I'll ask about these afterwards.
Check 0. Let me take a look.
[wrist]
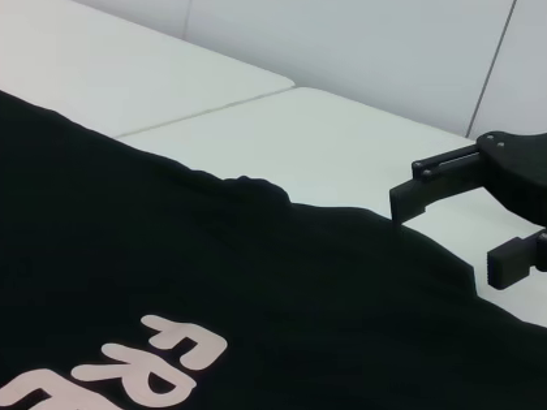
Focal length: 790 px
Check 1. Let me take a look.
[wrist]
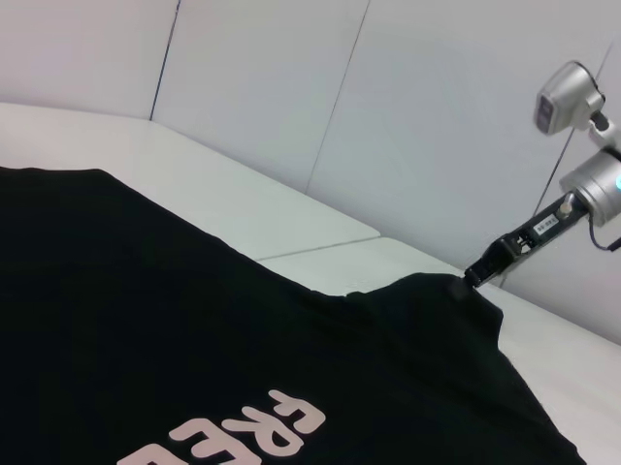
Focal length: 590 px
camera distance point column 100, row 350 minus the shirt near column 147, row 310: -72 millimetres
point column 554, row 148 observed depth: 864 millimetres
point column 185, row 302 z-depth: 519 millimetres
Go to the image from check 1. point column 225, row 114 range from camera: 1128 millimetres
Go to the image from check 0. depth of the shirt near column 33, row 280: 401 millimetres
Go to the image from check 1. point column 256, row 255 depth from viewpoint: 691 millimetres
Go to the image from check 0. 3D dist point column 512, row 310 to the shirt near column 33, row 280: 292 millimetres
